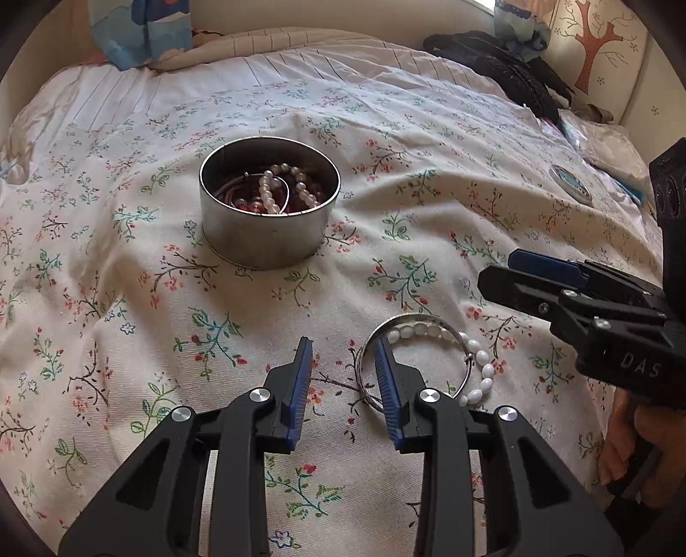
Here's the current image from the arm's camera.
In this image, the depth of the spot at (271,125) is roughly 26 cm.
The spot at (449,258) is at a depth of 19 cm.
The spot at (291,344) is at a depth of 14 cm.
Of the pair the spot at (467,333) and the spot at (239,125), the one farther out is the spot at (239,125).
